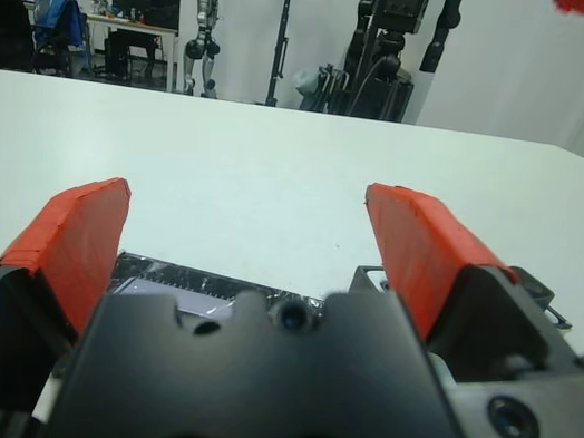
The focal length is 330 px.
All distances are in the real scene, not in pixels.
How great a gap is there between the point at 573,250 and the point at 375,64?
165.5cm

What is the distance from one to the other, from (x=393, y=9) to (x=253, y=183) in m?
1.715

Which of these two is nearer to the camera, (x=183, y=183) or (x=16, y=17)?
(x=183, y=183)

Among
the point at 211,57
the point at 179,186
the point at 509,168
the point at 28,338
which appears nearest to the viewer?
the point at 28,338

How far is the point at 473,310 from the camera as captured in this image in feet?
0.267

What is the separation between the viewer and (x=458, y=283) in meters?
0.083

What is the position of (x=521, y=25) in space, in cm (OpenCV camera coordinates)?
(169.2, -144.1, 267.4)

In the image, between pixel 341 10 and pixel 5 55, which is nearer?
pixel 5 55

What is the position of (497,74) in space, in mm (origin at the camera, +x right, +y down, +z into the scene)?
(1585, -1126, 2803)

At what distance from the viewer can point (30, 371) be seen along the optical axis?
6.8 cm

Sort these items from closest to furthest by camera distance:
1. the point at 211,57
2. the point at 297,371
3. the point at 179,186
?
1. the point at 297,371
2. the point at 179,186
3. the point at 211,57

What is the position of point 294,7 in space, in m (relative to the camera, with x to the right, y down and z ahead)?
(0.017, -1.552, 2.484)

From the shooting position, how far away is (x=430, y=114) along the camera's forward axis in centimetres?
290.2

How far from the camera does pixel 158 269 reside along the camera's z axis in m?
0.154

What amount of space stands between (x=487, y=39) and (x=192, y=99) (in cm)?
291.0

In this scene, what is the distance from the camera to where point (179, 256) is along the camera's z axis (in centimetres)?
19.7

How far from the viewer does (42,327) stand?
73mm

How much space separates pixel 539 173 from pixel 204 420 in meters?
0.682

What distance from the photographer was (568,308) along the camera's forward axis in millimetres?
248

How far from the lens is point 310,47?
2.611 metres

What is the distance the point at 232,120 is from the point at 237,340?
1.583 ft

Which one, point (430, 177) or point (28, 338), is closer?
point (28, 338)

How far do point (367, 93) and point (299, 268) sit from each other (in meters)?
1.805
